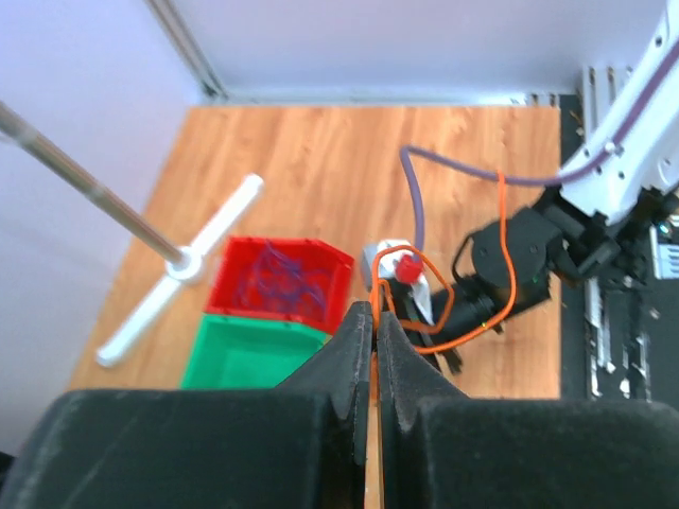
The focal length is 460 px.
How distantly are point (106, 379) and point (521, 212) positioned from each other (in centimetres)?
65.6

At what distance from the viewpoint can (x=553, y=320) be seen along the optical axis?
586 millimetres

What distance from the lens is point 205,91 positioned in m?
0.99

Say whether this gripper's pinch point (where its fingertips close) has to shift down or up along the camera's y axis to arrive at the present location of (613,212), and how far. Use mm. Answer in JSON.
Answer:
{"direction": "up", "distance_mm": 55}

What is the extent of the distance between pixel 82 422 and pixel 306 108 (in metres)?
0.89

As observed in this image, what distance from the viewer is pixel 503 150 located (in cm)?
72.8

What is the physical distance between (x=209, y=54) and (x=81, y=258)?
46.7cm

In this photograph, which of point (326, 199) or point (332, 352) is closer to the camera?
point (332, 352)

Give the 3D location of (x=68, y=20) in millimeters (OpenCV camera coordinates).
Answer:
(-385, -334, 684)

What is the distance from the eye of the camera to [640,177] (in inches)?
14.02

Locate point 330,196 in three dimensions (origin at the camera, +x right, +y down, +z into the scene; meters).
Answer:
(-0.013, -0.096, 0.767)

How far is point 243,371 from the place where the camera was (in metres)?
0.66

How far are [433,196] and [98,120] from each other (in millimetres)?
539

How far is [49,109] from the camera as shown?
0.67m

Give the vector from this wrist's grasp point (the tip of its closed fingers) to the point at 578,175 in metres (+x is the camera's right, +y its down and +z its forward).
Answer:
(0.193, -0.088, 0.226)

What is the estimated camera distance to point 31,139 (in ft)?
1.44

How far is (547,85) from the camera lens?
80.4 centimetres

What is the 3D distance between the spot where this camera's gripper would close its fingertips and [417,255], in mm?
245

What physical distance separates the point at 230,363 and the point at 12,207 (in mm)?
349

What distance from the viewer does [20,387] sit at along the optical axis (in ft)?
2.15

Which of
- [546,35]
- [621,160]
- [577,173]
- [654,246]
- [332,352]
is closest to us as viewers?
[332,352]

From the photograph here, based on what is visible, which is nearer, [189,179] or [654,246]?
[654,246]

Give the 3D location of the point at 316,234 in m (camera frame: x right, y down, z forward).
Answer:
(-0.035, -0.031, 0.739)

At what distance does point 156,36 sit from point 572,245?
0.80 meters

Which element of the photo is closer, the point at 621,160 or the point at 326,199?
the point at 621,160

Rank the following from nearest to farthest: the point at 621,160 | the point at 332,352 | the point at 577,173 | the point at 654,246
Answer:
the point at 332,352, the point at 621,160, the point at 577,173, the point at 654,246

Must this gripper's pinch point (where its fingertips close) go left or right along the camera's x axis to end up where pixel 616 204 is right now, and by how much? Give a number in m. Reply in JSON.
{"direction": "right", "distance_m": 0.219}
